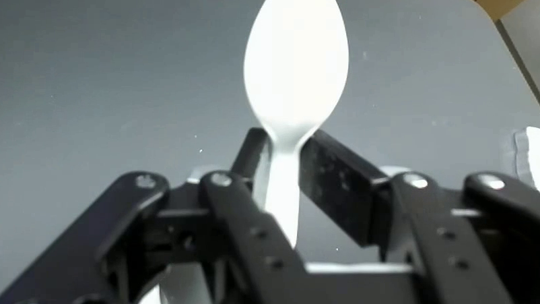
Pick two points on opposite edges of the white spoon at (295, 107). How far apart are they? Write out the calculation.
Physical size ~ 2.7 cm
Edges: (246, 93), (327, 116)
Size in pixels = sqrt((327 - 246)**2 + (116 - 93)**2) = 84 px
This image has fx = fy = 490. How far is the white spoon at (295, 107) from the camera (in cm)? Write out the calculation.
Depth = focal length * physical size / size in pixels = 490 * 2.7 / 84 = 15.8 cm
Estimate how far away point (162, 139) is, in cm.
40.0
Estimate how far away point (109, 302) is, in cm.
8.6
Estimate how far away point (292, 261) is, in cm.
9.0
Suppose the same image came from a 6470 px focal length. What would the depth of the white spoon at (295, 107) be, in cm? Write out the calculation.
Depth = focal length * physical size / size in pixels = 6470 * 2.7 / 84 = 208.0 cm
